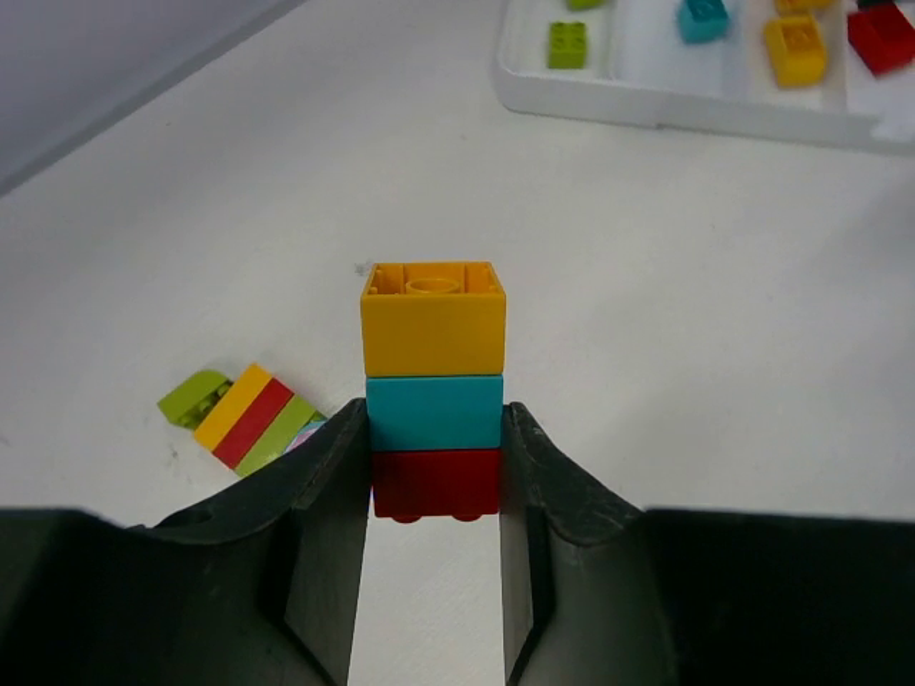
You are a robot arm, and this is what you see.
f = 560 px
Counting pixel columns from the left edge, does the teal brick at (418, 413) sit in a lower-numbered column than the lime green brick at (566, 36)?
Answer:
Yes.
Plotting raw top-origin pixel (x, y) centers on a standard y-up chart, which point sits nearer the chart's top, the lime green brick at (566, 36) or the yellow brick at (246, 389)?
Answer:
The yellow brick.
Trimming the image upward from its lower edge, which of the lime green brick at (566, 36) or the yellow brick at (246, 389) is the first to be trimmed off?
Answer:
The yellow brick.
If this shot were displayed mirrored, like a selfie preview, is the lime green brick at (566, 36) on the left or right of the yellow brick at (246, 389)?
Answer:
Left.
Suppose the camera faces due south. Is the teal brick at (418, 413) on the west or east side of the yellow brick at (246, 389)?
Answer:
West.
